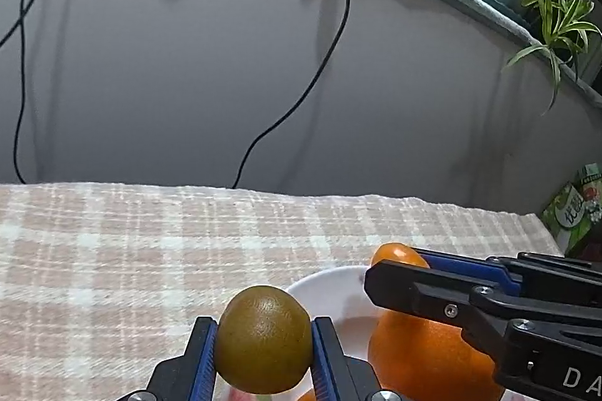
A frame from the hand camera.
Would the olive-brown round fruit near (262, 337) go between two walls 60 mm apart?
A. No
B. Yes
B. Yes
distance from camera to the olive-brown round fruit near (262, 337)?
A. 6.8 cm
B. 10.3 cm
B. 10.3 cm
